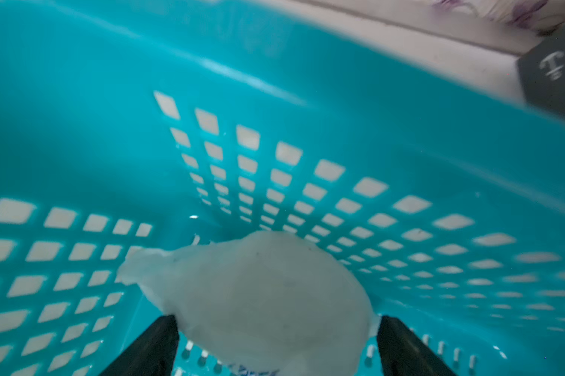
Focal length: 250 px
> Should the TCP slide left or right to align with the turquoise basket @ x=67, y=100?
Left
